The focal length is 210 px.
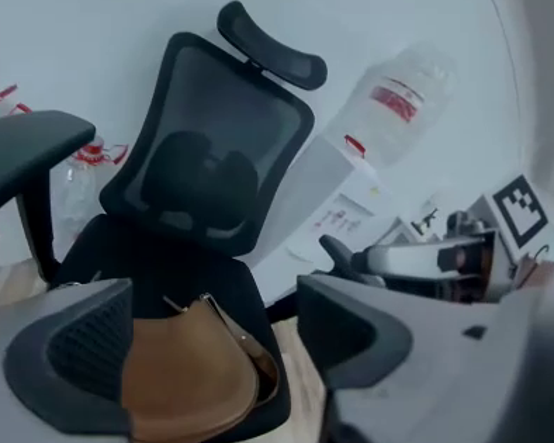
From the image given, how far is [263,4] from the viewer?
1.444 ft

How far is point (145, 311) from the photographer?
0.35m

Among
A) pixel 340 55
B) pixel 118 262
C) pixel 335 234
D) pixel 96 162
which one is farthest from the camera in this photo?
pixel 335 234

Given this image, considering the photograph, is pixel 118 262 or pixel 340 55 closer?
pixel 118 262

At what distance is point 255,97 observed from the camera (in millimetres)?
566

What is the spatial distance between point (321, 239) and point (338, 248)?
47 millimetres

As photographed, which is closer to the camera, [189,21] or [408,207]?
[189,21]

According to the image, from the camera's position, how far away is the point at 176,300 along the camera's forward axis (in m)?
0.42

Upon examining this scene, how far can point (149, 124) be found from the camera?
41.7 cm

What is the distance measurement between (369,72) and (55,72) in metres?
1.15

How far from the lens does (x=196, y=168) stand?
1.705 ft

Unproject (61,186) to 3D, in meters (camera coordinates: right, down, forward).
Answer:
(-0.558, -0.063, 0.368)

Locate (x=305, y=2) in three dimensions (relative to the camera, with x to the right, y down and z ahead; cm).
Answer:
(14.7, -67.4, 46.9)

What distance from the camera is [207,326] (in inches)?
14.80

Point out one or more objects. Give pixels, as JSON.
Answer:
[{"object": "tan leather bag", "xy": [184, 376]}]

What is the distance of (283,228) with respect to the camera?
0.86 meters

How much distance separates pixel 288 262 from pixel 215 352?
0.61m

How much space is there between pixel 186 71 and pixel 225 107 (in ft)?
0.51
